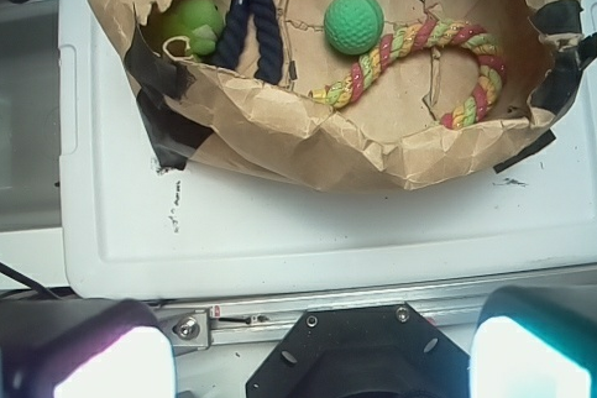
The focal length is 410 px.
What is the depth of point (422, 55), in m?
0.287
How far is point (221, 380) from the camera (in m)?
0.291
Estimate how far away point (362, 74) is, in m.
0.284
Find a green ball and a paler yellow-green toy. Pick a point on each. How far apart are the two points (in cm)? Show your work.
Green ball: pixel (355, 24), depth ~ 27.4 cm
Paler yellow-green toy: pixel (189, 24), depth ~ 26.5 cm
Offset across the image ~ 11.0 cm
Depth offset = 27.4 - 26.5 = 0.9 cm
Total distance = sqrt(offset across the image**2 + depth offset**2) = sqrt(11.0**2 + 0.9**2) = 11.0 cm
